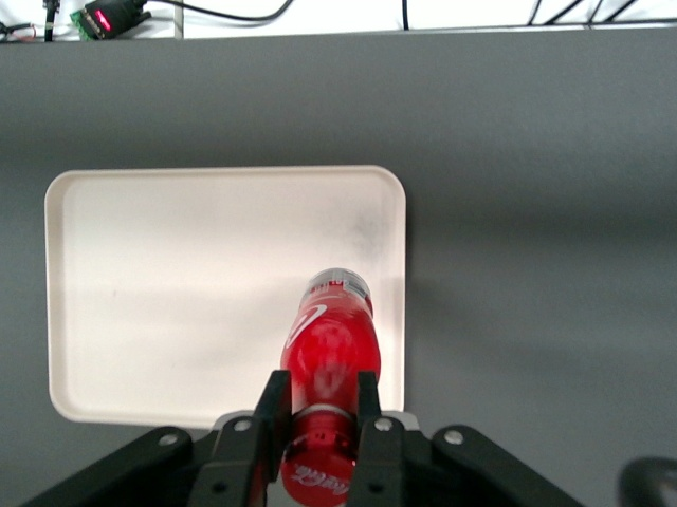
camera range to the bottle at (330, 350)	17 cm
straight-line distance the point at (195, 266) to the tray at (181, 275)	2 cm
distance the point at (171, 295) to the bottle at (330, 350)	31 cm
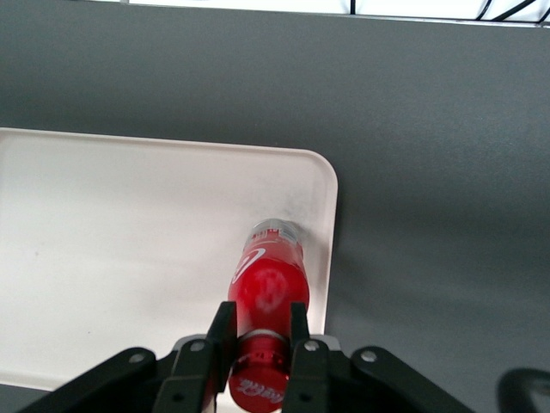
camera range to the point at (479, 289)	31 cm
straight-line distance the cream-white tray at (129, 240) to the coke bottle at (268, 280)	21 cm
distance the point at (33, 152) to the point at (485, 206)	46 cm
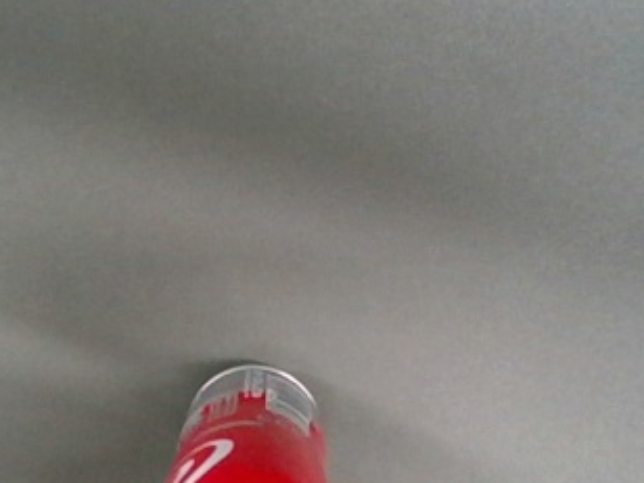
camera range to the point at (157, 348)	31 cm
straight-line distance the point at (300, 90) to the point at (235, 291)	8 cm
distance the point at (281, 185) to the point at (350, 53)	5 cm
